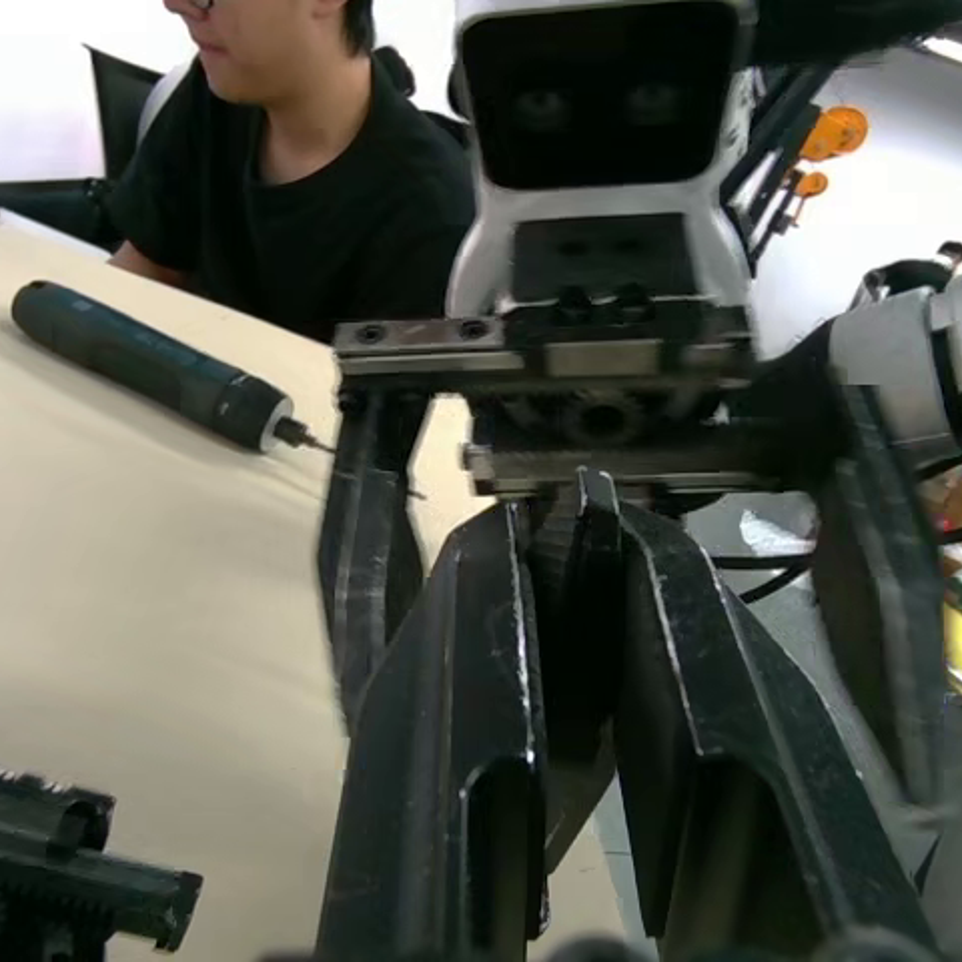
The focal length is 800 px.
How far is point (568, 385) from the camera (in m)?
0.141
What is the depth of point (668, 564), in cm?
7.6
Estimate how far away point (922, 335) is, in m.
0.246
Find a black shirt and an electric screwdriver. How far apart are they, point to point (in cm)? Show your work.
Black shirt: pixel (309, 187), depth ~ 83.8 cm
Electric screwdriver: pixel (157, 365), depth ~ 46.2 cm
Difference across the image ~ 24.3 cm
Depth difference = 83.8 - 46.2 = 37.6 cm
Distance = sqrt(difference across the image**2 + depth difference**2) = sqrt(24.3**2 + 37.6**2) = 44.8 cm
